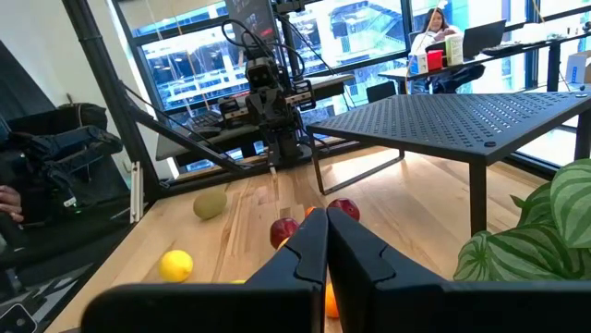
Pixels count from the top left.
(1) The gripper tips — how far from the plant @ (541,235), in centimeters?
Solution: 17.7 centimetres
